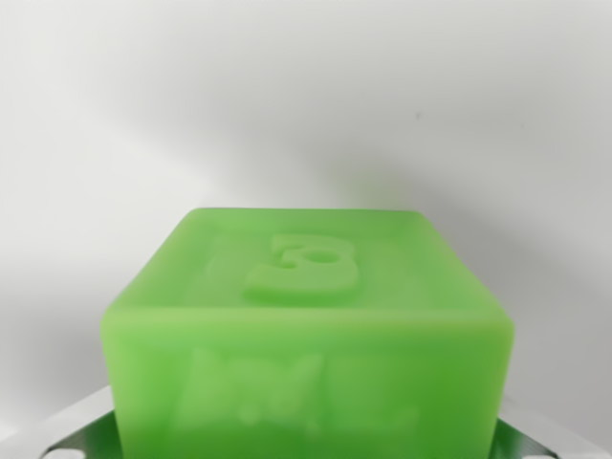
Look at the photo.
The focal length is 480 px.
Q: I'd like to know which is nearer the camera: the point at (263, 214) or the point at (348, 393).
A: point at (348, 393)
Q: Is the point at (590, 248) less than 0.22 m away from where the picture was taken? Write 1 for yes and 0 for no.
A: 1
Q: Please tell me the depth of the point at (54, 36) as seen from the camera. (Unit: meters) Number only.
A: 0.099
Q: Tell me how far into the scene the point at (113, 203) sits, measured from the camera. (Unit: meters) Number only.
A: 0.109
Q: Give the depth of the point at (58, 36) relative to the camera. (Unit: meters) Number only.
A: 0.099
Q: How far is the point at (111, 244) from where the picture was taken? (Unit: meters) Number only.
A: 0.111
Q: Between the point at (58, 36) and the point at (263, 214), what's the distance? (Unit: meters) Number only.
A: 0.055
